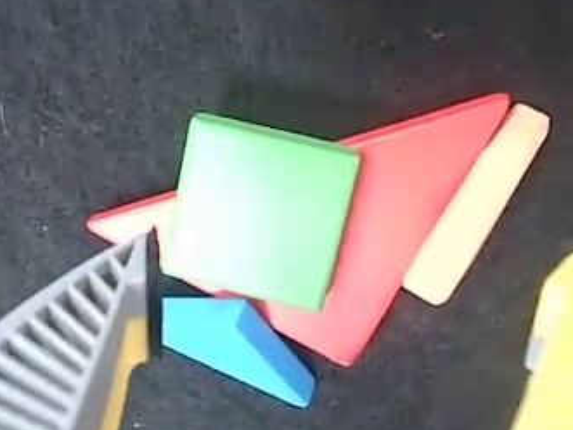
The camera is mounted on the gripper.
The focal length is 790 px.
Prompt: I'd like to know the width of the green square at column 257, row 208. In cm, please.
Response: 3.4 centimetres.

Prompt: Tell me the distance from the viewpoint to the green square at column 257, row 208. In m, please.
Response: 0.158 metres.

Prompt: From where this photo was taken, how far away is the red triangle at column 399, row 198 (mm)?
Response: 162 millimetres.

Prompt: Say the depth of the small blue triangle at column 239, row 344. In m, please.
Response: 0.169 metres.

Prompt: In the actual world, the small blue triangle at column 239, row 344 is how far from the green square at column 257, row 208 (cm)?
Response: 3.2 centimetres.

